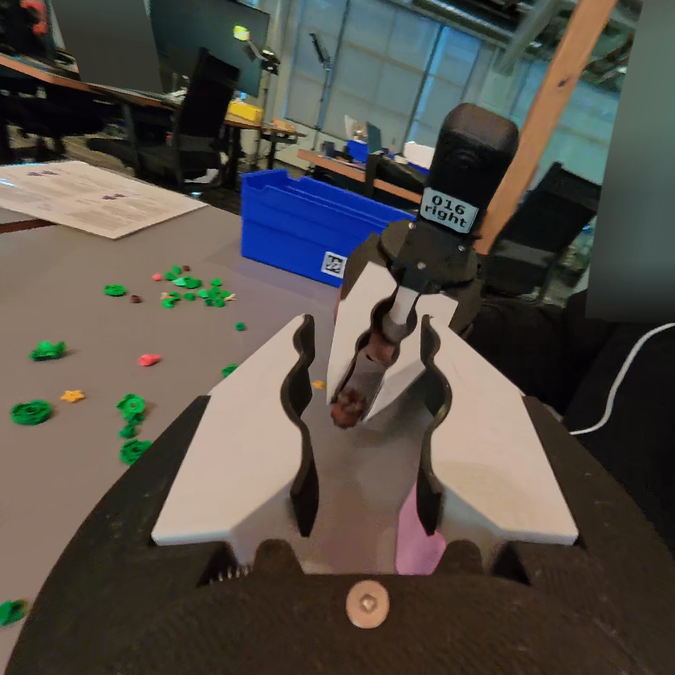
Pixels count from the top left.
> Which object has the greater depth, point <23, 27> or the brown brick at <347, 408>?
point <23, 27>
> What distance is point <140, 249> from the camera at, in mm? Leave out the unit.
453
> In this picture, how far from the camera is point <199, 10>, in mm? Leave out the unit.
5122
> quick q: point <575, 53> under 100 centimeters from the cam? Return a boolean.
False
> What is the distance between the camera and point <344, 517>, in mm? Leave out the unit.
208
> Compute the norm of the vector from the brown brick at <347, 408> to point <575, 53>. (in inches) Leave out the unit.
117.8
